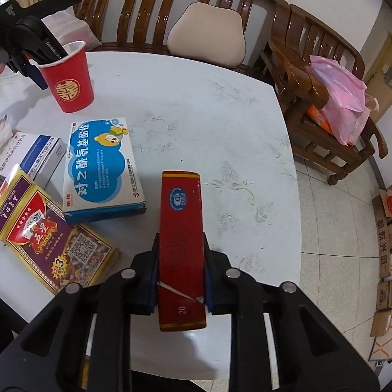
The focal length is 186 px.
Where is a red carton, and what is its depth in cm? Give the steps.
Location: (181, 235)
Opposite edges: (159, 251), (204, 250)
Size in pixels = √((204 - 159)² + (251 - 250)²) = 45 px
Actual size ≈ 2.2 cm
Distance from the camera = focal length × actual size / size in pixels = 186 × 2.2 / 45 = 9.1 cm
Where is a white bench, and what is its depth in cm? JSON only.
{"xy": [211, 121], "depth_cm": 22.1}
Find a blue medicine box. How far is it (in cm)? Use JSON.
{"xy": [103, 169], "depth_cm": 13.3}
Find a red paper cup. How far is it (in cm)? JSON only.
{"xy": [71, 81], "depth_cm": 15.4}
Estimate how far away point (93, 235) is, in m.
0.119
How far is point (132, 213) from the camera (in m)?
0.133
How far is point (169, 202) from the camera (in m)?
0.099
